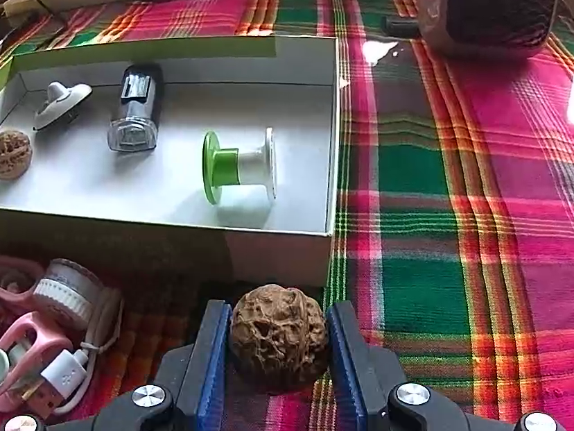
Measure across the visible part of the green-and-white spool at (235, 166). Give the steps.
Physical span ≈ 3.1 cm
Opposite edges: (202, 168), (274, 164)
Span in the image = √((274 - 202)² + (168 - 164)²) = 72 px
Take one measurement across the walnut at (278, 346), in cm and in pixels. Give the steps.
Physical span ≈ 2.9 cm
Opposite edges: (265, 285), (289, 391)
Span in the image = √((289 - 265)² + (391 - 285)²) = 109 px
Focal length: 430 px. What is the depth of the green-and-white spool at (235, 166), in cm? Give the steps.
Distance = focal length · physical span / span in the image = 430 · 3.1 / 72 = 18.5 cm
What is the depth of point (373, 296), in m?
0.167
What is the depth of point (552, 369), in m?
0.137
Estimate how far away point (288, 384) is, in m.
0.104
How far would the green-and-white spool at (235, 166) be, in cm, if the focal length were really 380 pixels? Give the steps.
Distance = focal length · physical span / span in the image = 380 · 3.1 / 72 = 16.4 cm
